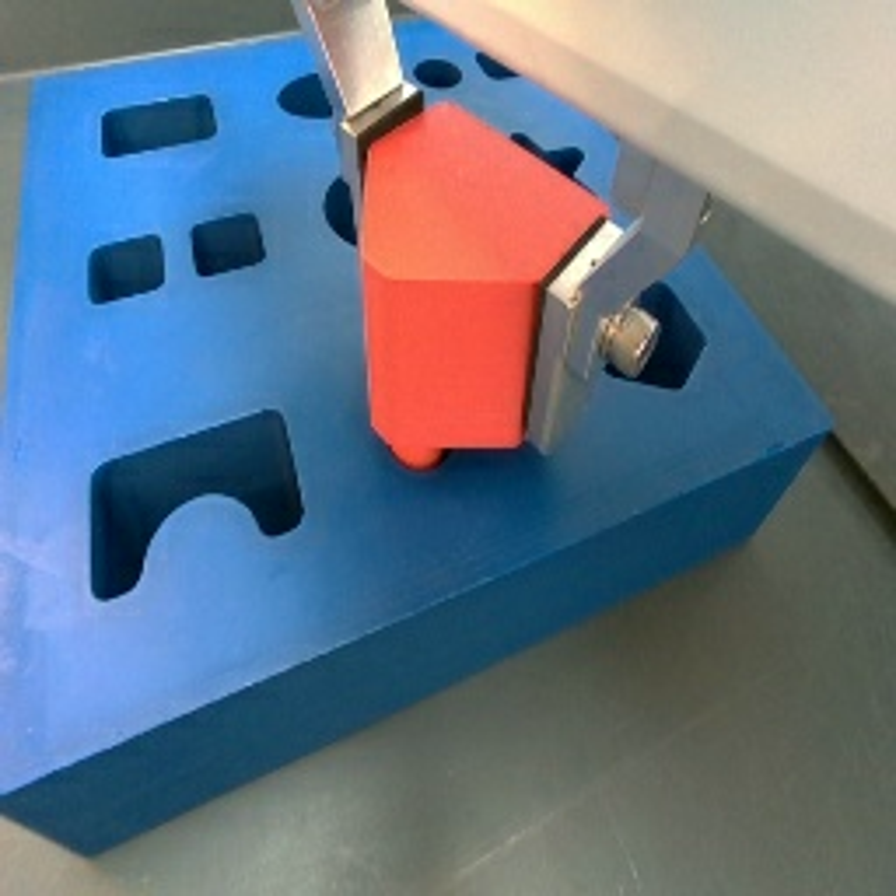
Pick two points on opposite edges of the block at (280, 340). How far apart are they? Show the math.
Physical size: about 23.5 cm
Opposite edges: (146, 63), (446, 680)
Apparent size = sqrt((446 - 146)^2 + (680 - 63)^2) = 686 px
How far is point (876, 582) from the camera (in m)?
0.197
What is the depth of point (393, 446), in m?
0.147
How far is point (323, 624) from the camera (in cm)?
12.6
